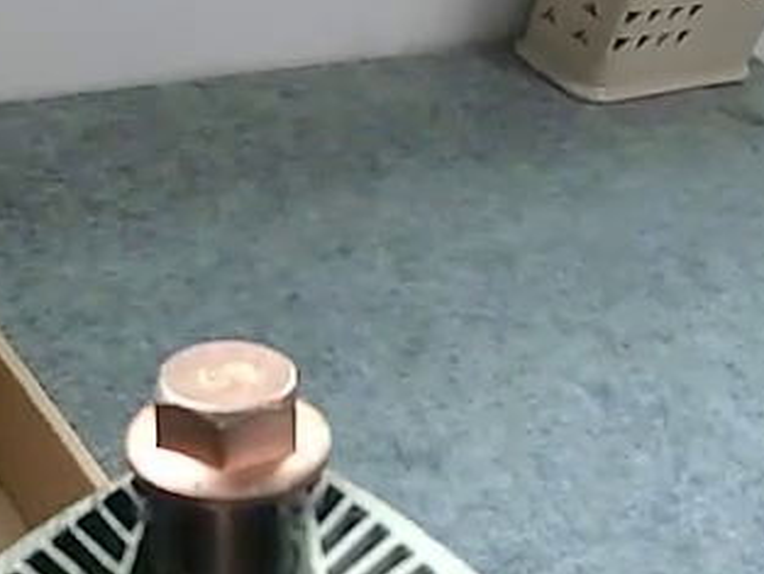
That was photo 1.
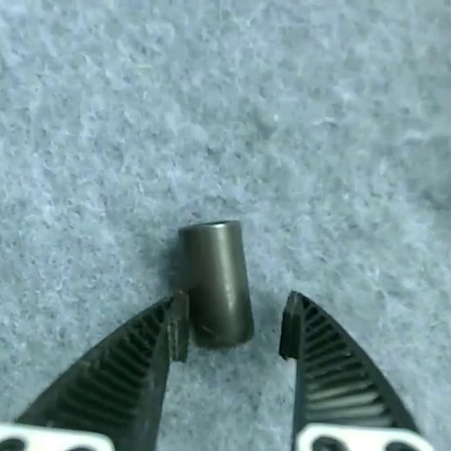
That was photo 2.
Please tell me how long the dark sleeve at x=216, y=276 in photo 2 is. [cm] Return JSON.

{"result_cm": 3.4}

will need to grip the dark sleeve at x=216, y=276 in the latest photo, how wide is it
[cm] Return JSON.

{"result_cm": 1.7}

